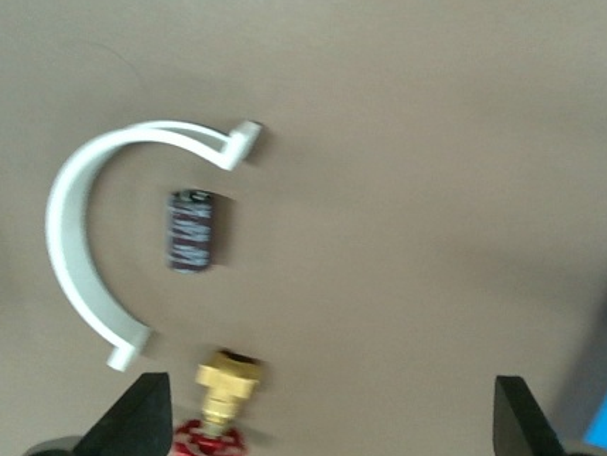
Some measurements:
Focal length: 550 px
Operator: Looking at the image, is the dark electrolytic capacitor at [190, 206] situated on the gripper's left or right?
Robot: Confirmed: left.
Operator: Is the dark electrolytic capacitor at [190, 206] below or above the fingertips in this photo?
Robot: The dark electrolytic capacitor at [190, 206] appears above the fingertips in the photo.
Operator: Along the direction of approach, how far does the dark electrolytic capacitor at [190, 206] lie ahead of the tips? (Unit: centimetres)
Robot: It's 16.8 centimetres.
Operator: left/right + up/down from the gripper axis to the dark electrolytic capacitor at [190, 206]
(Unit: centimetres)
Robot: You'd move 9.6 centimetres to the left and 4.2 centimetres up.
